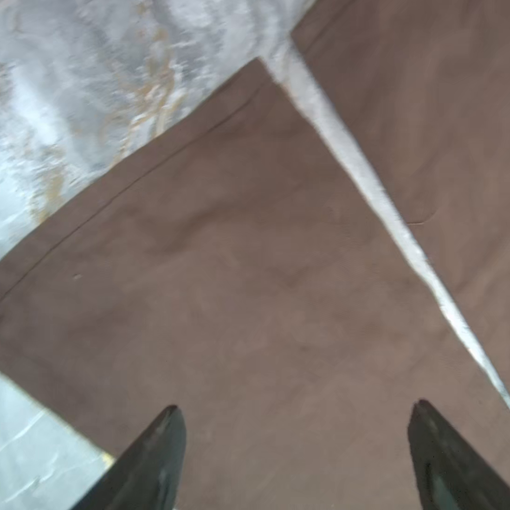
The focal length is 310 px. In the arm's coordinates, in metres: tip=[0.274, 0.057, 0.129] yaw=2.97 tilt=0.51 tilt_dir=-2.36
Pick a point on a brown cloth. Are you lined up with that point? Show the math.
Brown cloth: pixel (436, 40)
Spot straight below the gripper: (237, 315)
Gap right in the image ~ 0.151 m
Gap up in the image ~ 0.185 m
Image right, in the arm's axes = (cos(yaw), sin(yaw)) = (cos(2.97), sin(2.97)) = (-0.985, 0.171)
Image up, in the arm's axes = (-sin(yaw), cos(yaw)) = (-0.171, -0.985)
Move = gap right * image right + gap up * image up = 0.151 * (-0.985, 0.171) + 0.185 * (-0.171, -0.985) = (-0.180, -0.156) m
Target = tip + move = (0.274, 0.057) + (-0.180, -0.156) = (0.094, -0.099) m
Length of the move = sqrt((-0.180)**2 + (-0.156)**2) = 0.238 m
Lined up (within 0.02 m)? 0.238 >= 0.02, so no
